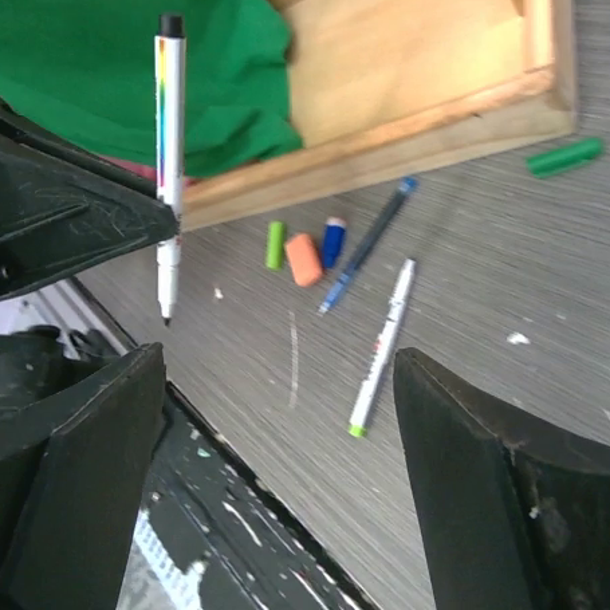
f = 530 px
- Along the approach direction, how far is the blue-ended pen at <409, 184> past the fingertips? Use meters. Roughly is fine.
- 0.23 meters
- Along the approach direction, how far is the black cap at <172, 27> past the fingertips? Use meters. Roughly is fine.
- 0.11 meters
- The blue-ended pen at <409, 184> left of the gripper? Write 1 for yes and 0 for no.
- 0
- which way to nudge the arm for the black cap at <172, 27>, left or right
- Left
